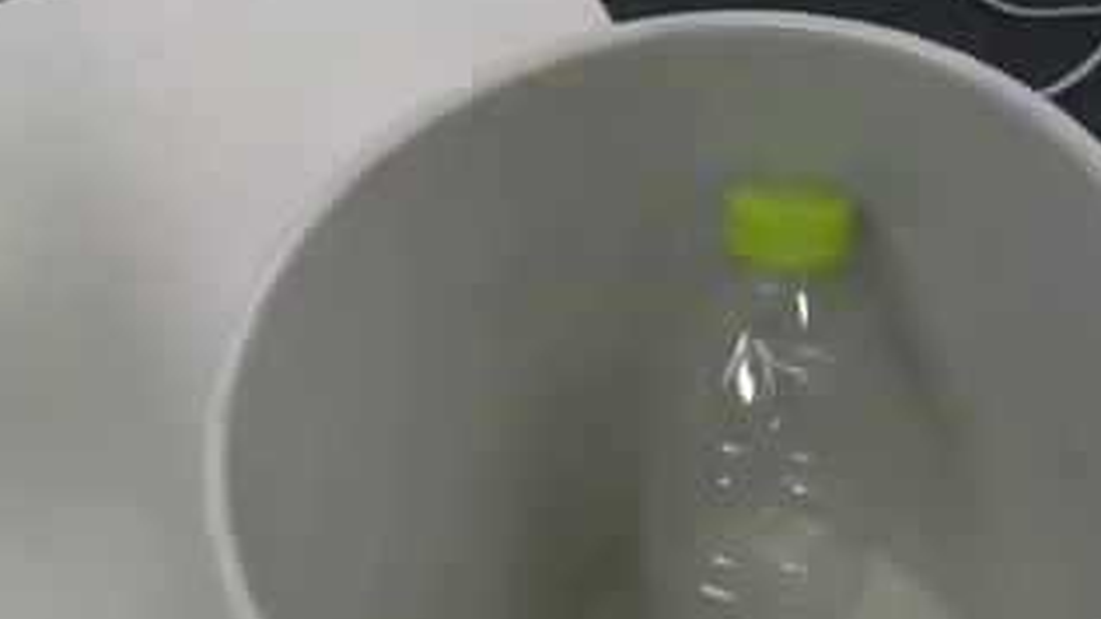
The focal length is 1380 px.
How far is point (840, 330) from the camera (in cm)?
39.6
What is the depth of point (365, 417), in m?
0.37
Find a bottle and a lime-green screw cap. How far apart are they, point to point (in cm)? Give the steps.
Bottle: at (781, 417), depth ≈ 44.5 cm
Lime-green screw cap: at (756, 225), depth ≈ 34.7 cm
Gap in the image plane ≈ 5.8 cm
Depth gap = 44.5 − 34.7 = 9.8 cm
Straight-line distance = √(gap in the image plane² + depth gap²) = √(5.8² + 9.8²) = 11.4 cm
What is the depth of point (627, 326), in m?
0.42
